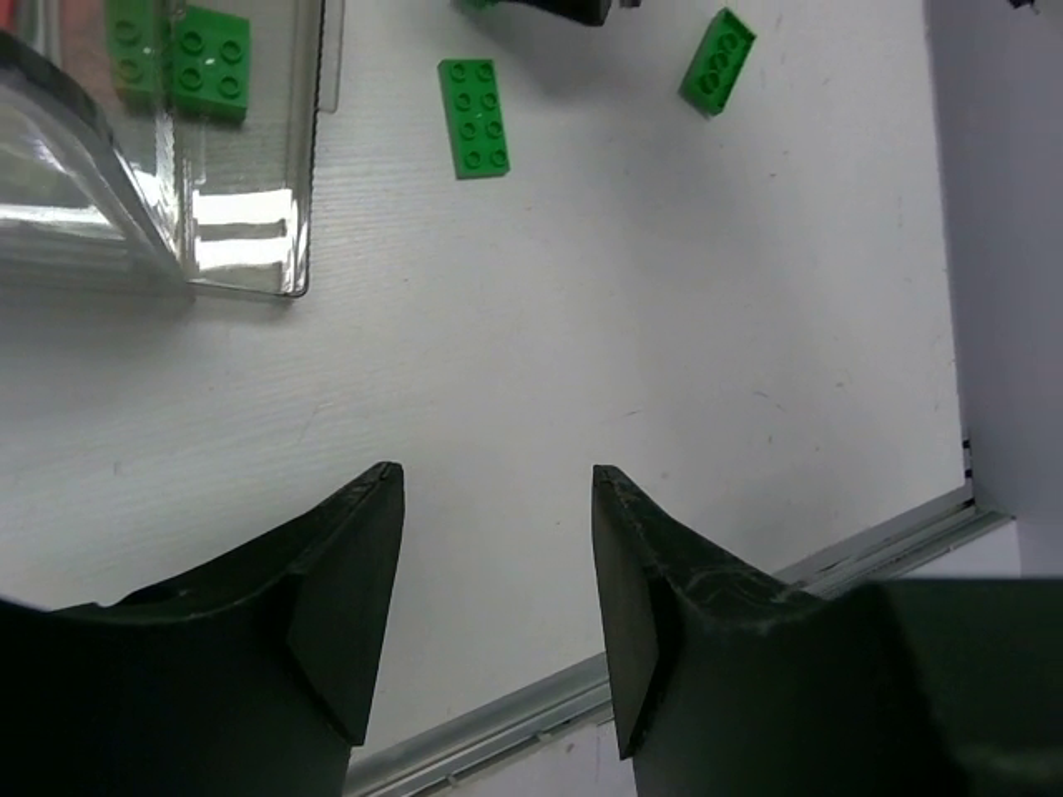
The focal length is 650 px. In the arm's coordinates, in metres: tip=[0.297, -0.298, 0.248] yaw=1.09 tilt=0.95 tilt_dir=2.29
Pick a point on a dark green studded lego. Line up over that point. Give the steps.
Dark green studded lego: at (211, 42)
Spot straight below the gripper: (319, 424)
Error right in the image ≈ -0.055 m
Error up in the image ≈ 0.181 m
Image right, in the arm's axes = (cos(yaw), sin(yaw)) = (cos(1.09), sin(1.09)) = (0.462, 0.887)
Image up, in the arm's axes = (-sin(yaw), cos(yaw)) = (-0.887, 0.462)
Move = error right × image right + error up × image up = -0.055 × (0.462, 0.887) + 0.181 × (-0.887, 0.462) = (-0.186, 0.035) m
Goal = tip + move = (0.297, -0.298) + (-0.186, 0.035) = (0.111, -0.263) m
Distance to move = √((-0.186)² + 0.035²) = 0.189 m
Lined up already (within 0.02 m)? 0.189 ≥ 0.02, so no
